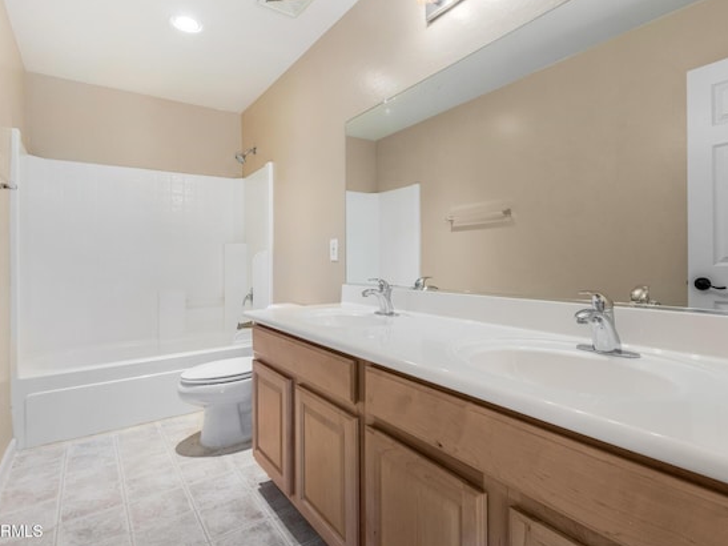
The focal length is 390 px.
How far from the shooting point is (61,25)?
2.28 meters

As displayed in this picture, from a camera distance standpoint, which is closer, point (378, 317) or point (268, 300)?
point (378, 317)

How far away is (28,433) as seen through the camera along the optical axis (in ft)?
7.26

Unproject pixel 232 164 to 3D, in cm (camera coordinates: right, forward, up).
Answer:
(-120, 361, 99)

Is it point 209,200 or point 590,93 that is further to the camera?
point 209,200

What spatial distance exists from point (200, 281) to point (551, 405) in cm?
335

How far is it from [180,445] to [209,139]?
251cm

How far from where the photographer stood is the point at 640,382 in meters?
0.81

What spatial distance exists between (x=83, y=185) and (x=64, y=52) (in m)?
0.88

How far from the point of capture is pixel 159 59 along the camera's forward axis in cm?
263

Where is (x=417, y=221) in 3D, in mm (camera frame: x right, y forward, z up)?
(231, 1683, 221)

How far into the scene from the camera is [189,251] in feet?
11.2

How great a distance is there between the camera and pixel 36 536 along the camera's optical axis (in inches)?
59.0

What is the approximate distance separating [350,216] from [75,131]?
2.39m

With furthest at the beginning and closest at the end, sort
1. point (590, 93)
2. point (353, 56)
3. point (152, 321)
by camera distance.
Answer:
1. point (152, 321)
2. point (353, 56)
3. point (590, 93)

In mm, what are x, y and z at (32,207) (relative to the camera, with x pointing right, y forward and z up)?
(-2319, 2810, 462)

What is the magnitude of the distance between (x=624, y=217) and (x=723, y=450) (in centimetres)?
74

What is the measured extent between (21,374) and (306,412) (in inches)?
78.7

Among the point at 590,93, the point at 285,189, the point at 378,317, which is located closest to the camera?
the point at 590,93

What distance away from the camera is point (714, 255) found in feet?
2.89

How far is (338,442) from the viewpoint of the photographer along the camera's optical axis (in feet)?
3.79

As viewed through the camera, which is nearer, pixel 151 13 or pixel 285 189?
pixel 151 13

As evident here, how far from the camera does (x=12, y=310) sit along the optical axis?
2.24 m
